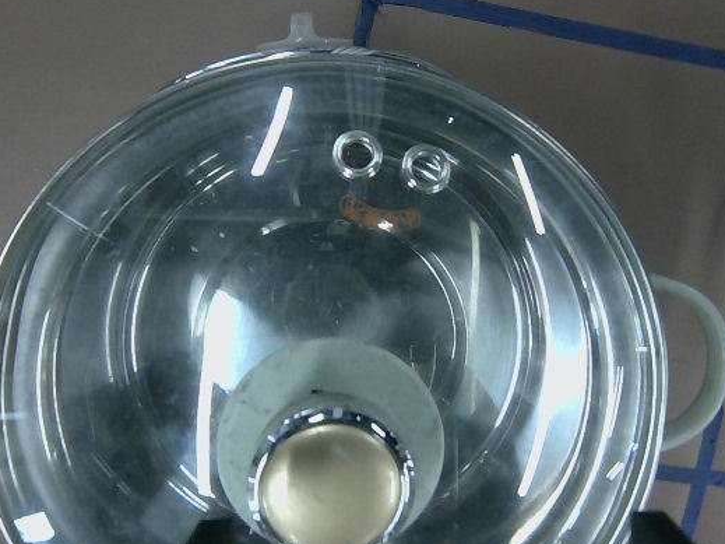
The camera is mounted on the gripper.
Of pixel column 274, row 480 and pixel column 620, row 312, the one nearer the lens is pixel column 274, row 480.
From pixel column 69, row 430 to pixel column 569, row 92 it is 28 cm.
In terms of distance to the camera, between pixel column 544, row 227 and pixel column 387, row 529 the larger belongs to pixel column 544, row 227.
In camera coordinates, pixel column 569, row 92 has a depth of 34 cm.
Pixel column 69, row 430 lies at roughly 22 cm from the camera.
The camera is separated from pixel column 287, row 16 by 33 cm.
